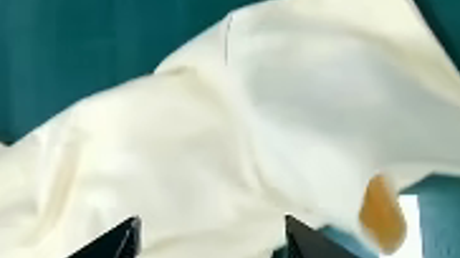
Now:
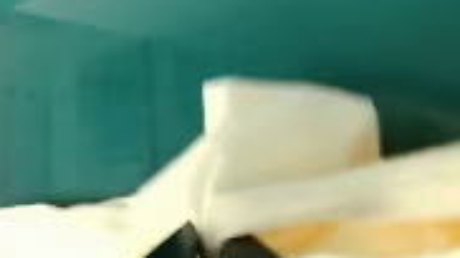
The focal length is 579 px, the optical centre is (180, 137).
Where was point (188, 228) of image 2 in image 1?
on the gripper
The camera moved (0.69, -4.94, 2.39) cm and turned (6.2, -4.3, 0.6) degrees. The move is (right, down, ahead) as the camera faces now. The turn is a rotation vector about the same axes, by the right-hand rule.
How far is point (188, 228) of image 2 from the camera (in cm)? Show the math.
In image 1: it moves with the camera, so can't triangulate
Estimated depth ≈ 15.4 cm
